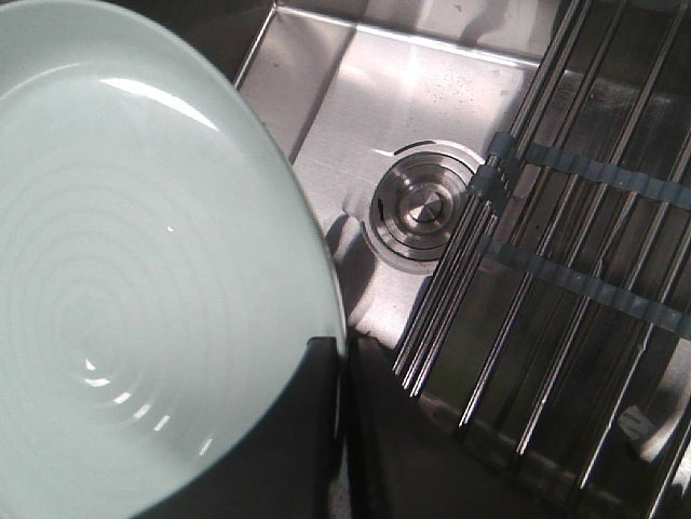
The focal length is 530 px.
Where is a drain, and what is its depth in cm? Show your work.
Position in the image: (418, 200)
Opposite edges: (395, 252), (439, 153)
Size in pixels = √((439 - 395)² + (252 - 153)²) = 108 px
True size ≈ 10.5 cm
Depth = focal length × true size / size in pixels = 530 × 10.5 / 108 = 51.5 cm
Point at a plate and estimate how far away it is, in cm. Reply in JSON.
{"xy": [168, 289], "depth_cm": 15.5}
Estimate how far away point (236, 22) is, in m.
0.605
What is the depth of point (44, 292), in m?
0.170
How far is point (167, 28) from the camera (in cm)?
53.7
